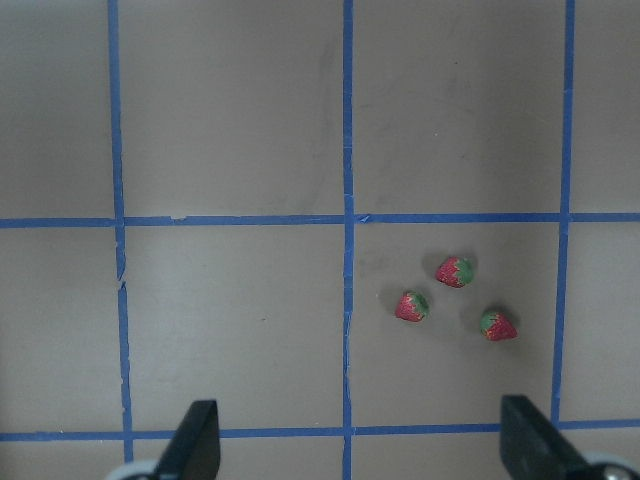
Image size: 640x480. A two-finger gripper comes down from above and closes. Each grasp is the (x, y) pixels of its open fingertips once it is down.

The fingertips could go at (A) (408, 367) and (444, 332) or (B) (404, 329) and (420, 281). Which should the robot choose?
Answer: B

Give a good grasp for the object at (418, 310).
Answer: [[391, 324], [427, 288]]

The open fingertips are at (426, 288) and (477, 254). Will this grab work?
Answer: Yes

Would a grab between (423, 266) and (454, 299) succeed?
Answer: No

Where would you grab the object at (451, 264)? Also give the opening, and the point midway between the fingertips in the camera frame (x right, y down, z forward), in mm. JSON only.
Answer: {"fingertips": [[442, 292], [464, 248]], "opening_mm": 54, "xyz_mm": [142, 32, 504]}

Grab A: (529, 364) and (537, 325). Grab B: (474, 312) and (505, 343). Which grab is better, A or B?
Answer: B

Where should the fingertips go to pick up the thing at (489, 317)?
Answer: [[491, 300], [494, 344]]

